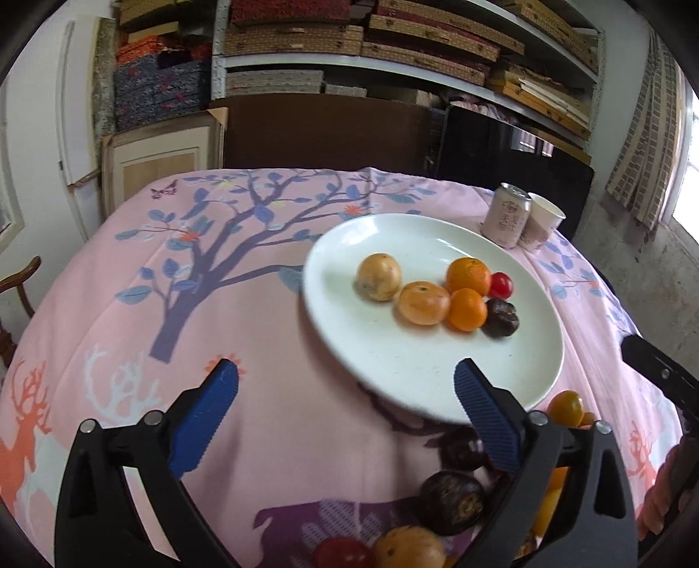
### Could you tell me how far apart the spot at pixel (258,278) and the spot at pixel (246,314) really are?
46 mm

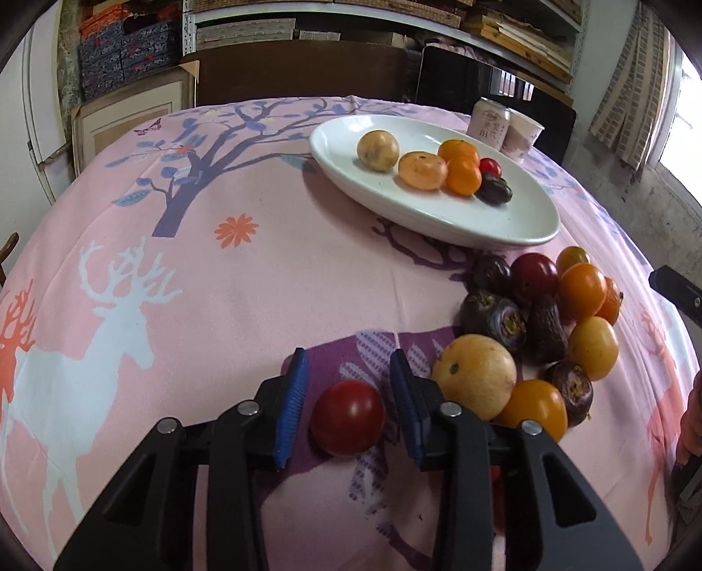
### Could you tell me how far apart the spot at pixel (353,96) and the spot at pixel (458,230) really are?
465 mm

